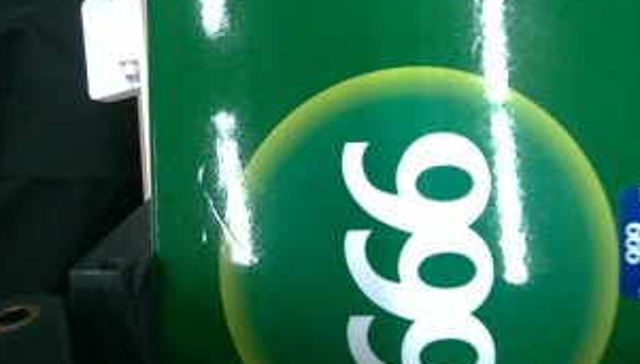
What is the distance between the camera and the spot at pixel (260, 218)? Tell me briefly.
The depth of the spot at pixel (260, 218) is 3 inches.
How far into the scene is the spot at pixel (24, 152), counting from the camera? Tell me briefly.
From the viewpoint of this photo, the spot at pixel (24, 152) is 12 inches away.
Tell me how far into the scene the spot at pixel (203, 96) sits, measured from the camera. Tell me briefly.
The depth of the spot at pixel (203, 96) is 3 inches.
